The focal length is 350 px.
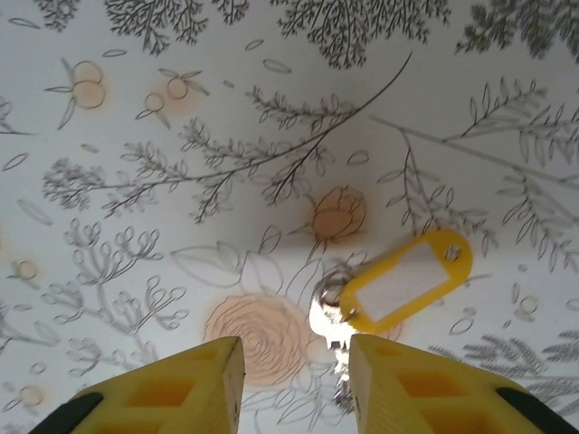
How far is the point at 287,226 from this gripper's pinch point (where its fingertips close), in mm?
43

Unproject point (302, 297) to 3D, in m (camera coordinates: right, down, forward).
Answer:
(0.004, 0.029, 0.127)

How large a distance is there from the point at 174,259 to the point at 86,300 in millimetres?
39

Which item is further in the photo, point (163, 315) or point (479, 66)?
point (163, 315)

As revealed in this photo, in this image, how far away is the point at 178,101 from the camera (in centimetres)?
11.6

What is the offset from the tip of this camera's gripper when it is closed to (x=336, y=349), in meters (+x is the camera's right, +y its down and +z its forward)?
(0.015, 0.013, 0.037)

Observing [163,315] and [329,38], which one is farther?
[163,315]

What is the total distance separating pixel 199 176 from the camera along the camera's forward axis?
0.12 meters

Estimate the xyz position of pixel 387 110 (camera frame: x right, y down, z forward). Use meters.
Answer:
(0.030, -0.034, 0.112)

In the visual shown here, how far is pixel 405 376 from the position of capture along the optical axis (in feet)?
0.23

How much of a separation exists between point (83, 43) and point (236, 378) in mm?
114

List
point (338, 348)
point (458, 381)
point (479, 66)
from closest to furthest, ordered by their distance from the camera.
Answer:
point (458, 381) < point (479, 66) < point (338, 348)

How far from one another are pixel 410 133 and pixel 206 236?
0.08 meters

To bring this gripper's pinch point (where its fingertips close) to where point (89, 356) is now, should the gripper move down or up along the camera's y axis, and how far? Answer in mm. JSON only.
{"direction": "down", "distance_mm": 20}

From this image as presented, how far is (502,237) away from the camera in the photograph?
0.387ft

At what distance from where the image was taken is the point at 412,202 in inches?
4.63

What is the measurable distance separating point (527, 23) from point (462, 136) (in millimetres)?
37

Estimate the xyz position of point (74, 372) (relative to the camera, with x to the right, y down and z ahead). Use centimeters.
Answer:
(-8.7, 6.2, 14.0)

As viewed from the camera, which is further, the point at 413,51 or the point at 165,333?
the point at 165,333

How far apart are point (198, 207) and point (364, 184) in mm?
57

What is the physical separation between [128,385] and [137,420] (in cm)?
1.1

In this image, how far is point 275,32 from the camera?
0.11m

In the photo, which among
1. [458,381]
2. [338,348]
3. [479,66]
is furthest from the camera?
[338,348]

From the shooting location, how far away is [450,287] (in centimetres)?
12.3

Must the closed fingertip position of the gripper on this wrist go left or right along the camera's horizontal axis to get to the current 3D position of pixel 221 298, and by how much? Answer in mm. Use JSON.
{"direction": "left", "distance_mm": 27}

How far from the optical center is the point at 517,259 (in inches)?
4.69

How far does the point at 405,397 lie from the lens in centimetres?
6.1
